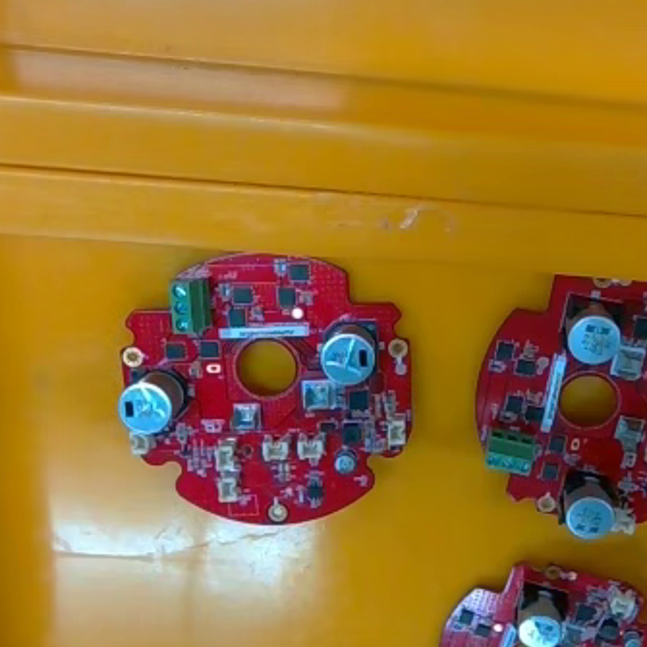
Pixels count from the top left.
Tell me the distance from the camera to the green terminal block at column 190, row 308. In inches, please. Format: JSON
=> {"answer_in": 9.0}
Tell me the distance from the camera to the round red circuit board at column 315, row 445. In inches, please. Format: JSON
=> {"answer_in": 9.8}
How wide do my fingers need to spread to hold the green terminal block at column 190, row 308? In inches, please. Format: JSON
=> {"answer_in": 0.4}
Give me a length estimate for the green terminal block at column 190, row 308. In inches, please. Format: JSON
=> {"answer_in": 0.7}
How far from the round red circuit board at column 315, row 445 is the green terminal block at column 190, row 308? In inches, please. Format: JSON
=> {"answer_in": 2.3}
